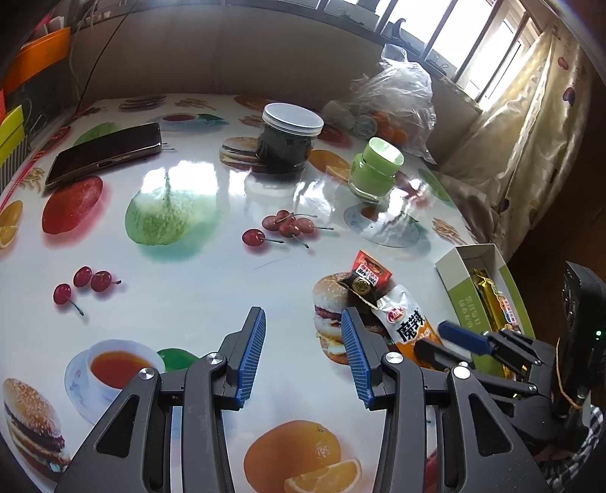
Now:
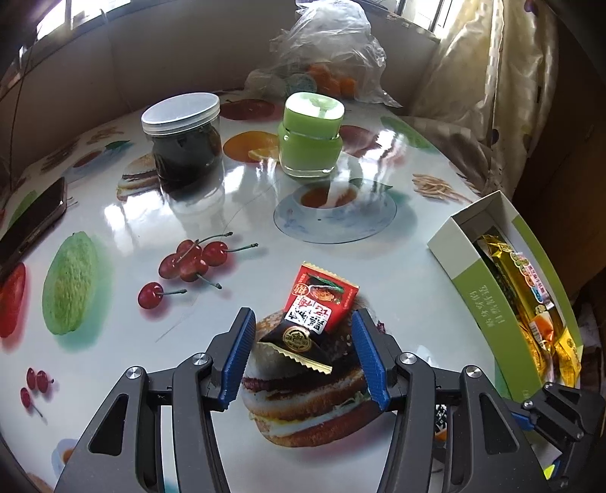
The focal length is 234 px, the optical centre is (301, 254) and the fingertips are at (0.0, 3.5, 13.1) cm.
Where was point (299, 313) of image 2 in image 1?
[363, 272]
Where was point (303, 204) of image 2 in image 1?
[362, 214]
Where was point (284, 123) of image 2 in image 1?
[363, 155]
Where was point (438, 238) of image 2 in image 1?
[443, 261]
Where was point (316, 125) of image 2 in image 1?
[384, 164]
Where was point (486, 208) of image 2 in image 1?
[482, 256]
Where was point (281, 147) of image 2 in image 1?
[355, 171]
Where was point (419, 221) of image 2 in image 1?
[432, 248]
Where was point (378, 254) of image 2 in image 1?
[405, 260]
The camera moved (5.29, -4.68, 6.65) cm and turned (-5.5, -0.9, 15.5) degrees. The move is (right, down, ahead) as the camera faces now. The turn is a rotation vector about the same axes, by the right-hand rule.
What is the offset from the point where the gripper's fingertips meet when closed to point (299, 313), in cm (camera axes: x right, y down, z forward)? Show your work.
Same point in image 1: (363, 272)
Lens distortion: small
With the camera's turn undone = (363, 272) rotated by (5.5, 0.9, -15.5) degrees = (366, 232)
Disparity in y = 232 - 313 = -81 px
Pixels from centre = 232 - 254 = -22 px
Depth = (focal length × move down - pixels from centre × move ahead) / disparity = (234 × (-4.68) - (-22) × 6.65) / (-81) = (-1095.12 - (-146.3)) / (-81) = -948.82 / (-81) = 11.7 cm
Right of the camera = (x - centre x) × depth / focal length = (299 - 301) × 11.7 / 234 = -0.1 cm
Down from the camera = (y - centre y) × depth / focal length = (313 - 254) × 11.7 / 234 = 2.9 cm
From the fingertips = (right, down, depth) - fingertips = (-0.1, 2.9, 11.7) - (0.0, 3.5, 13.1) = (-0.1, -0.6, -1.4) cm
Between the fingers? yes
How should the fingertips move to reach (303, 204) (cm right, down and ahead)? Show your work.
Same point in image 1: (362, 214)
Lens distortion: small
With the camera's turn undone = (362, 214) rotated by (5.5, 0.9, -15.5) degrees = (351, 175)
Disparity in x = 351 - 303 = 48 px
Pixels from centre = 351 - 301 = 50 px
Depth = (focal length × move right - pixels from centre × move ahead) / disparity = (234 × 5.29 - 50 × 6.65) / 48 = (1237.86 - 332.5) / 48 = 905.36 / 48 = 18.9 cm
Right of the camera ≈ 0.2 cm
Down from the camera ≈ -4.2 cm
From the fingertips = (right, down, depth) - fingertips = (0.2, -4.2, 18.9) - (0.0, 3.5, 13.1) = (0.2, -7.7, 5.8) cm
Between the fingers? no
